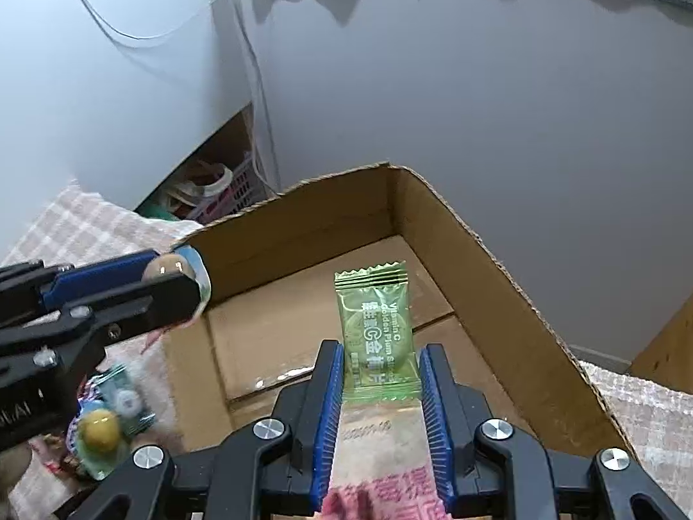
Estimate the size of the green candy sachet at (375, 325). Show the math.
Actual span ≈ 4.4 cm
Endpoints: (370, 266), (383, 401)
Apparent span = sqrt((383 - 370)^2 + (401 - 266)^2) = 136 px
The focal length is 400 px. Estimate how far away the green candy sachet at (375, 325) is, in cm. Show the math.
Distance = focal length * actual span / apparent span = 400 * 4.4 / 136 = 12.9 cm
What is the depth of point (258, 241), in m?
0.251
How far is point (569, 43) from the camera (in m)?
0.424
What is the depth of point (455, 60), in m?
0.518
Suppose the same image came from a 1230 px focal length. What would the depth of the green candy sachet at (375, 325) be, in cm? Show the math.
Distance = focal length * actual span / apparent span = 1230 * 4.4 / 136 = 39.8 cm
